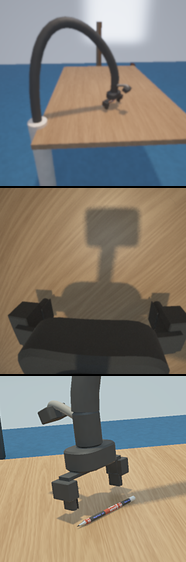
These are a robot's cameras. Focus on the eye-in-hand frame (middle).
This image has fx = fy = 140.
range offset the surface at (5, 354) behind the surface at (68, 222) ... 13 cm
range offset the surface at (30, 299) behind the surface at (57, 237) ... 4 cm
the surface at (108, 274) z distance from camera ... 13 cm
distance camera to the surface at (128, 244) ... 12 cm
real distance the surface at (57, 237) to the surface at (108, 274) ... 6 cm
